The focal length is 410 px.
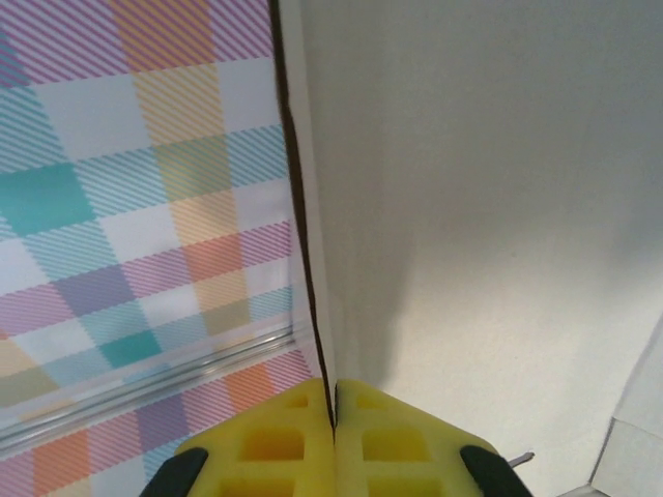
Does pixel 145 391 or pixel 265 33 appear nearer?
pixel 265 33

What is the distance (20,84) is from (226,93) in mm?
196

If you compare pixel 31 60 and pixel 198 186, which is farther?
pixel 198 186

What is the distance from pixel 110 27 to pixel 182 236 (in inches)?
11.26

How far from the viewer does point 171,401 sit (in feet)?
2.645

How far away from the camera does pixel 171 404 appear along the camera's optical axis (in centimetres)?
80.1

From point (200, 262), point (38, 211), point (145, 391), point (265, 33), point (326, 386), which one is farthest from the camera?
point (145, 391)

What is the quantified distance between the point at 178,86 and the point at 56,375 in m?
0.548

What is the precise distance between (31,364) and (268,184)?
1.573 feet

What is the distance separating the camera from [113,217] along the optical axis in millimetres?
522

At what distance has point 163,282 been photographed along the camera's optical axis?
640 millimetres

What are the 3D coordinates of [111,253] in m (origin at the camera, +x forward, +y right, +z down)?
(0.559, -0.298, 0.004)

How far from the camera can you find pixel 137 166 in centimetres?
48.6

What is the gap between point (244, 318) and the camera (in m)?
0.802

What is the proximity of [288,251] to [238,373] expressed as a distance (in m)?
0.318

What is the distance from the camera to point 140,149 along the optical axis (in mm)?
473

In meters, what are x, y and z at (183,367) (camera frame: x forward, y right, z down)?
(0.824, -0.290, 0.238)

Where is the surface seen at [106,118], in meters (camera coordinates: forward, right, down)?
(0.433, -0.237, -0.141)

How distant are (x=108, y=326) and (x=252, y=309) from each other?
9.80 inches

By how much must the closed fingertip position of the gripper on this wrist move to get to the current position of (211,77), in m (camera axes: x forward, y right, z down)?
(0.355, -0.129, -0.226)

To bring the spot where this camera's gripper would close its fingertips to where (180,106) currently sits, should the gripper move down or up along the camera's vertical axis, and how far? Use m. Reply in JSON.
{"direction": "up", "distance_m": 0.197}

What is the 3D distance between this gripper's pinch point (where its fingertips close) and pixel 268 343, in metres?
0.817

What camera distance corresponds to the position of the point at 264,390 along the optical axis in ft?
2.732

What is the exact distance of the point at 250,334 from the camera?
2.798ft

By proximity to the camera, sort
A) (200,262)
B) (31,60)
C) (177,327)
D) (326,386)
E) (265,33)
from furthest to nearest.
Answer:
(177,327), (200,262), (265,33), (31,60), (326,386)

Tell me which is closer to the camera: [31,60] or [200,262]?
[31,60]
